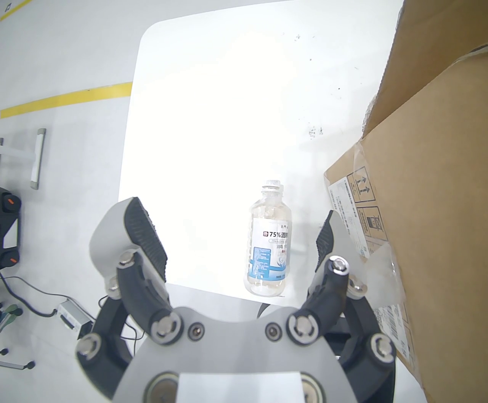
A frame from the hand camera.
the blue-and-white label measured length: 9.0 cm.
the blue-and-white label width across: 5.5 cm.
